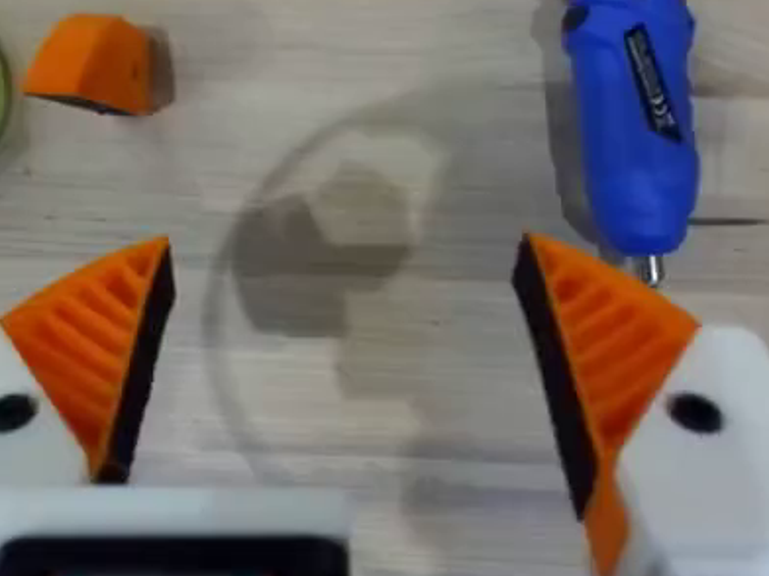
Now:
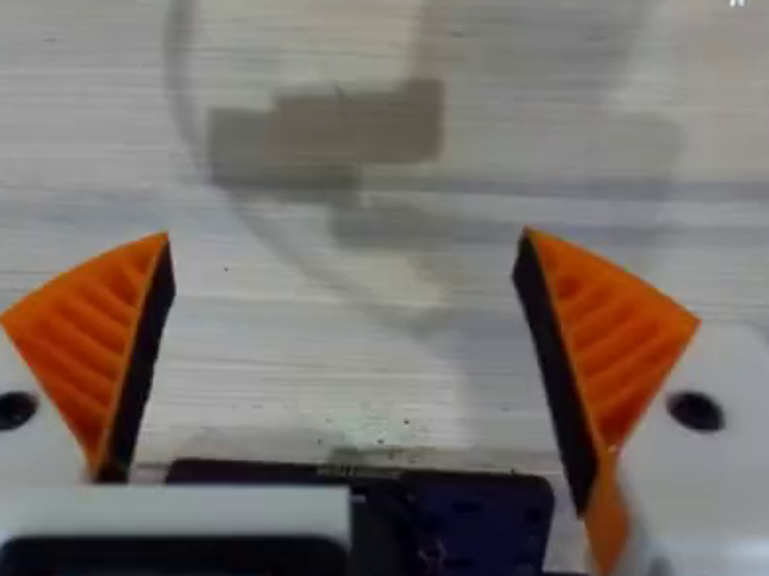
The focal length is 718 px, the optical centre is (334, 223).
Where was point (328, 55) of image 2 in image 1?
[330, 339]
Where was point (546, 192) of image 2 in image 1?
[520, 460]
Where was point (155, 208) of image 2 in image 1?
[173, 470]
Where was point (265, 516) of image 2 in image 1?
on the gripper
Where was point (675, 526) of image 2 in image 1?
on the gripper
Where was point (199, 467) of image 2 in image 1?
out of view
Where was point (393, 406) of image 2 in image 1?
out of view
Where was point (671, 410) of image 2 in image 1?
on the gripper
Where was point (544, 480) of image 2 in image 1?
out of view
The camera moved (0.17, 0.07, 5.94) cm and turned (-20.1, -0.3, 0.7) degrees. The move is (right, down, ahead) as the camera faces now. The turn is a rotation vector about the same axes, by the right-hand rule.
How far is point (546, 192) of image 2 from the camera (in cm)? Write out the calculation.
Match in image 1: (520, 460)
Lens distortion: small
Without the rotation = (520, 460) rotated by (20.1, 0.3, -0.7) degrees = (516, 198)
Shift in x = 516 − 546 = -30 px
Pixels from centre = 516 − 334 = 182 px
Depth = (focal length × move right − pixels from centre × move ahead) / shift = (718 × 0.17 − 182 × 5.94) / (-30) = (122.06 − 1081.08) / (-30) = -959.02 / (-30) = 32.0 cm
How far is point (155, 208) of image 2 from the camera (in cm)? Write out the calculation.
Match in image 1: (173, 470)
Lens distortion: small
Without the rotation = (173, 470) rotated by (20.1, 0.3, -0.7) degrees = (187, 211)
Shift in x = 187 − 155 = 32 px
Pixels from centre = 187 − 334 = -147 px
Depth = (focal length × move right − pixels from centre × move ahead) / shift = (718 × 0.17 − (-147) × 5.94) / 32 = (122.06 − (-873.18)) / 32 = 995.24 / 32 = 31.1 cm
